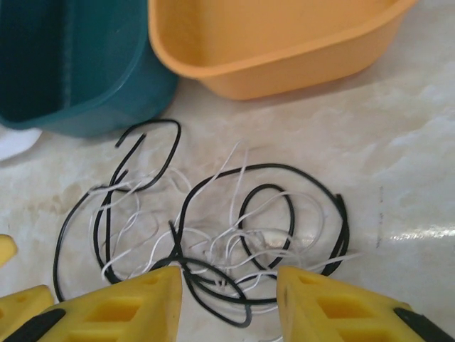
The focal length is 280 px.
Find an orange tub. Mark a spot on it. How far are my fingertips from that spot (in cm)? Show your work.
Where the fingertips would meet: at (229, 279), depth ≈ 9.3 cm
Orange tub: at (250, 49), depth ≈ 22.3 cm
Ahead = object depth − fingertip depth = 22.3 − 9.3 = 13.0 cm
Right of the fingertips ≈ 1.8 cm
Down from the fingertips ≈ -13.5 cm
Straight-line distance = √(ahead² + right² + down²) = √(13.0² + 1.8² + (-13.5)²) = 18.8 cm
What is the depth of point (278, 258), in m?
0.187
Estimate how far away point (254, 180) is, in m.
0.207
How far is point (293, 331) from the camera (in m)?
0.075
